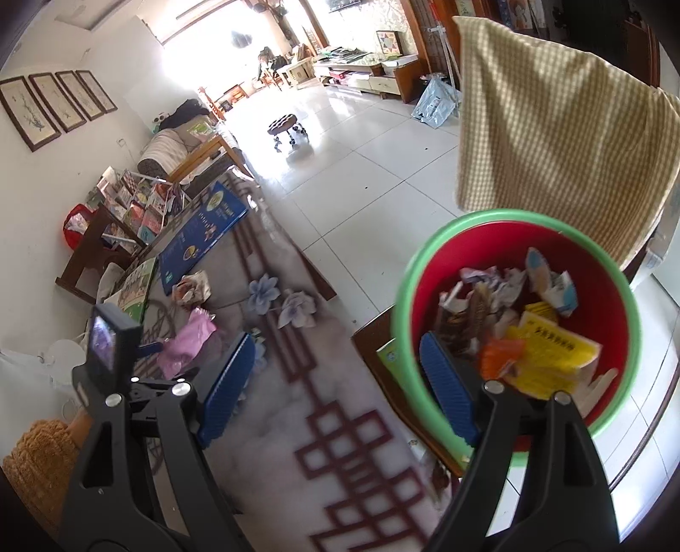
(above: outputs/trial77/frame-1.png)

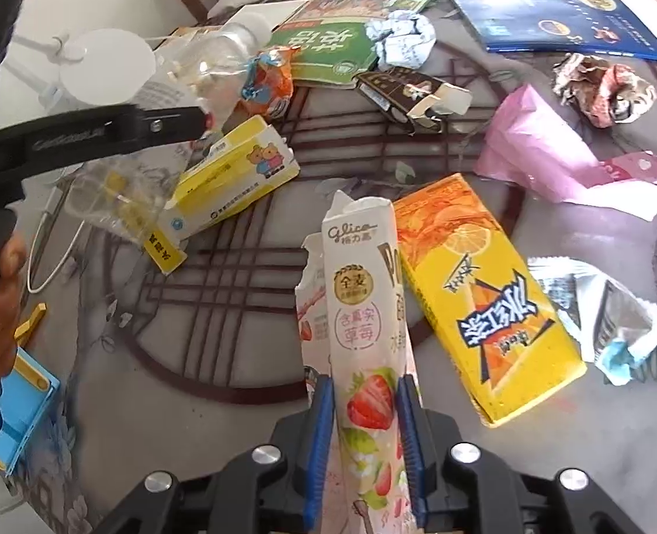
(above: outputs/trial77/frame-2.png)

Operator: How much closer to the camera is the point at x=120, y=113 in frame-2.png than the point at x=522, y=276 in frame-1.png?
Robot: 15.5 centimetres
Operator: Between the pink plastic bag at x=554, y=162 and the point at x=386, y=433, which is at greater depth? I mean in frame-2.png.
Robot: the pink plastic bag at x=554, y=162
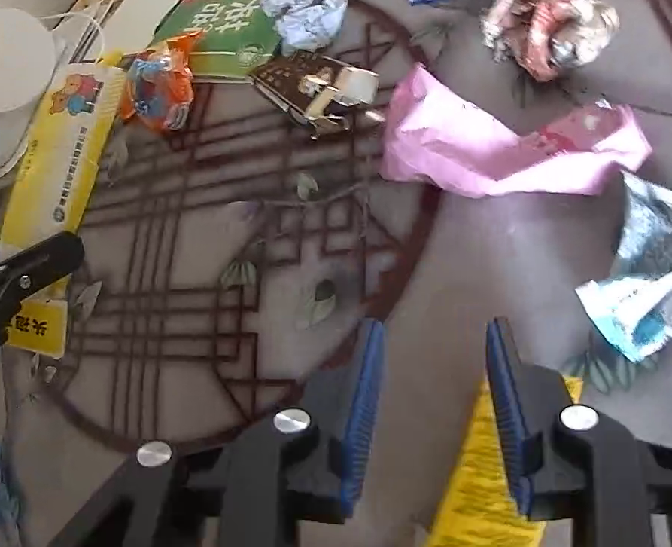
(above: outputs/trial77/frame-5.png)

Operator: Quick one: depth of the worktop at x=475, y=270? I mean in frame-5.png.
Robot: about 24.2 centimetres
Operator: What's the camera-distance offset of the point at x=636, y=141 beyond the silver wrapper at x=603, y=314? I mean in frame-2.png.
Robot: about 8.9 centimetres
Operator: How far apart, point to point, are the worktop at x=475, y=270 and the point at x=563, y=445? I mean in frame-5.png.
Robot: about 17.9 centimetres
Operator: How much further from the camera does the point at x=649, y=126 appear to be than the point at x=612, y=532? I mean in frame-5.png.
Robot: about 18.1 centimetres
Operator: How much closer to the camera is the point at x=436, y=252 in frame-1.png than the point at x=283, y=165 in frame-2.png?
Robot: 5.3 centimetres
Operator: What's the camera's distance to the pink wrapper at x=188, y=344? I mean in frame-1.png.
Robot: about 31.2 centimetres
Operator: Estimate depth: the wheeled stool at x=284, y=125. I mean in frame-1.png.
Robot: about 217.0 centimetres
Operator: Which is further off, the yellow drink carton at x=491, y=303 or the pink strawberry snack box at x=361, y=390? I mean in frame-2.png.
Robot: the yellow drink carton
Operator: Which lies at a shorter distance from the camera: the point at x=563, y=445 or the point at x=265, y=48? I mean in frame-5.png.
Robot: the point at x=563, y=445
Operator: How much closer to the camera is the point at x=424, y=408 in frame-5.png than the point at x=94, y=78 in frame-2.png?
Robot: 16.4 centimetres
